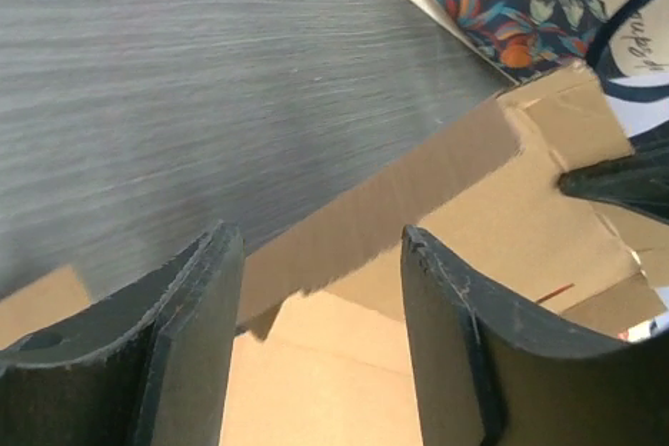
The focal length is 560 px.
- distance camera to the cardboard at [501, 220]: 10.9 inches.
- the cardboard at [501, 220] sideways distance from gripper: Right 3.4 inches.
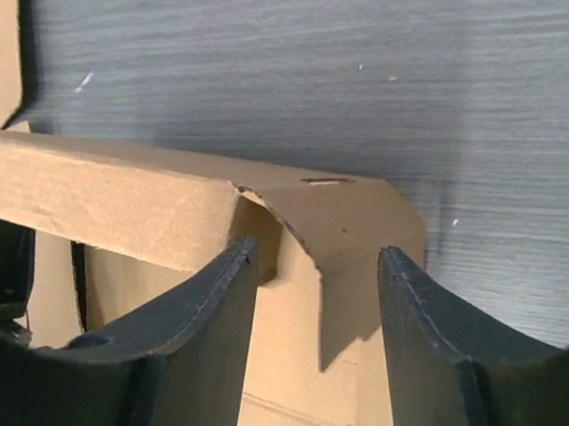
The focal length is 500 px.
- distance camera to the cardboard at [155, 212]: 6.3 inches.
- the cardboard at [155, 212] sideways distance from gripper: Left 2.1 inches.
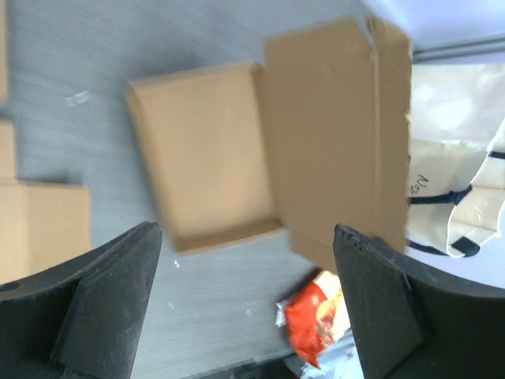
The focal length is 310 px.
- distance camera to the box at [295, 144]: 12.5 inches.
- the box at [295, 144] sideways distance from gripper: Right 1.9 inches.
